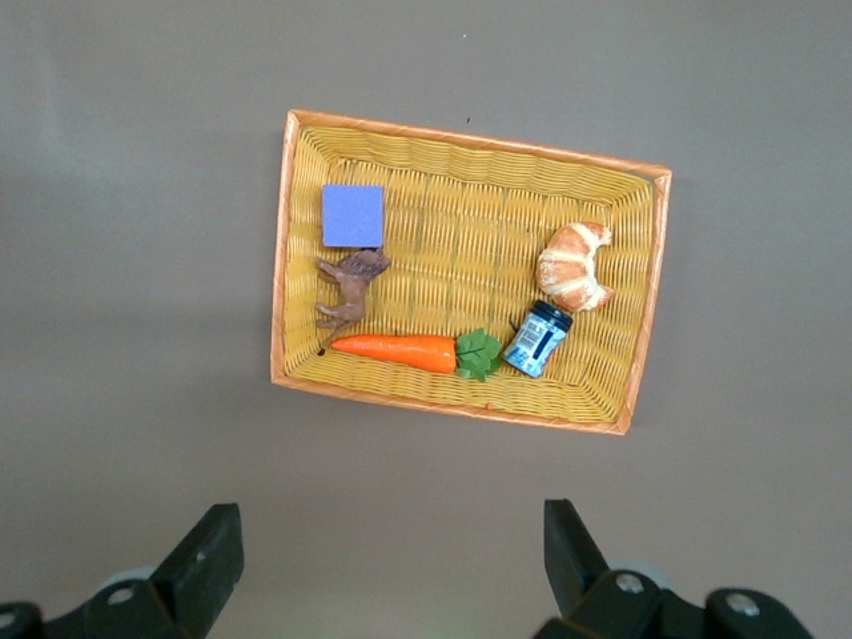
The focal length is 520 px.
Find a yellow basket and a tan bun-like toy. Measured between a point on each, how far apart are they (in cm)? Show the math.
Yellow basket: at (474, 205), depth ≈ 58.0 cm
Tan bun-like toy: at (566, 278), depth ≈ 54.8 cm
Gap across the image ≈ 12.7 cm
Depth gap = 58.0 - 54.8 = 3.2 cm
Straight-line distance = √(gap across the image² + depth gap²) = √(12.7² + 3.2²) = 13.1 cm
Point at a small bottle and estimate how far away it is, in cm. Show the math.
Location: (546, 326)
Edges: (519, 369), (556, 309)
Size in the image = √((556 - 519)² + (369 - 309)²) = 70 px
Actual size ≈ 7.7 cm
Depth = focal length · actual size / size in the image = 520 · 7.7 / 70 = 57.2 cm
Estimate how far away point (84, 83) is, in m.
0.565
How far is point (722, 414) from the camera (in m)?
0.620
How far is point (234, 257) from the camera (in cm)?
59.2
